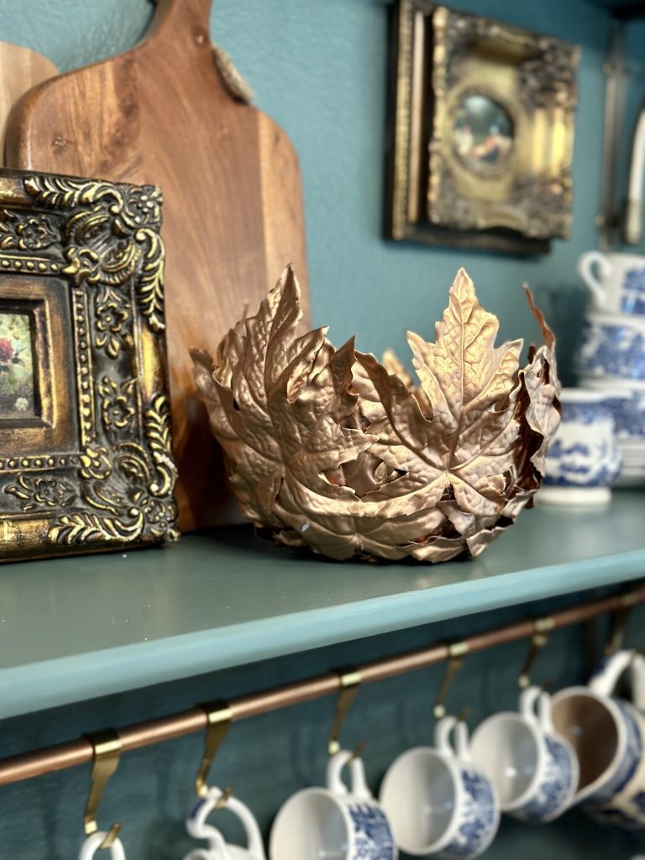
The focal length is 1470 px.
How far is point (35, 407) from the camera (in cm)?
83.5
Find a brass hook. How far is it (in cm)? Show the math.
Position in the image: (101, 780)
Endpoints: (99, 847), (107, 728)
Size in pixels = sqrt((107 - 99)**2 + (847 - 728)**2) = 119 px
Real size ~ 6.9 cm
Depth = focal length * real size / size in pixels = 1470 * 6.9 / 119 = 85.2 cm
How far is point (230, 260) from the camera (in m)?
0.94
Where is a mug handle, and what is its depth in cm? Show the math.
Position in the image: (591, 276)
Endpoints: (591, 251), (601, 307)
Size in pixels = sqrt((601 - 591)**2 + (307 - 251)**2) = 57 px
Real size ~ 4.4 cm
Depth = focal length * real size / size in pixels = 1470 * 4.4 / 57 = 113.5 cm
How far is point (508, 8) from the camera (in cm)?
114.3
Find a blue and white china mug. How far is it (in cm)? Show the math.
Position in the image: (527, 759)
Endpoints: (510, 711), (547, 820)
Size in pixels = sqrt((547 - 510)**2 + (820 - 711)**2) = 115 px
Real size ~ 8.5 cm
Depth = focal length * real size / size in pixels = 1470 * 8.5 / 115 = 108.7 cm
